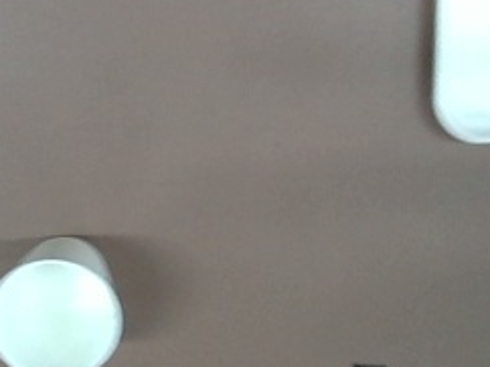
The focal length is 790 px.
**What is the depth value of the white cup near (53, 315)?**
47.0 centimetres

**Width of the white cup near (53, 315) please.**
8.2 centimetres

